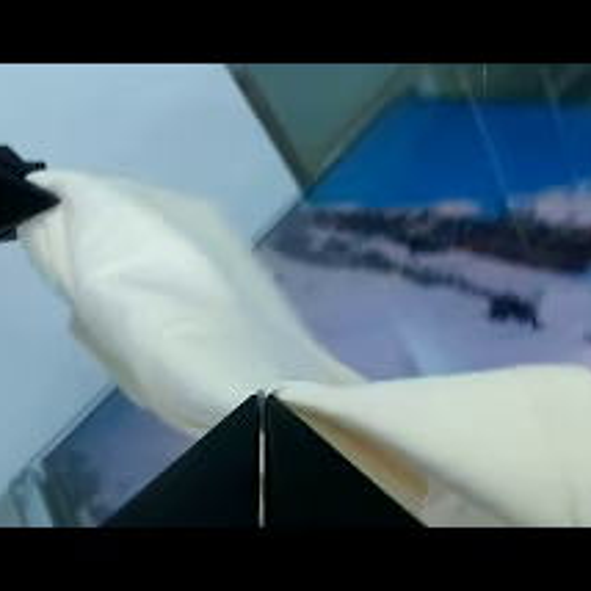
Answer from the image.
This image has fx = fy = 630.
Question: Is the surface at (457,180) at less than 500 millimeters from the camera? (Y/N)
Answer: N

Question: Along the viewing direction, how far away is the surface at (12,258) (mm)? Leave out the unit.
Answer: 1020

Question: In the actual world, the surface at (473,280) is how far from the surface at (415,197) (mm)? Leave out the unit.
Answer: 243

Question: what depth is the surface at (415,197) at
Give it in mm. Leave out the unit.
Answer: 1036

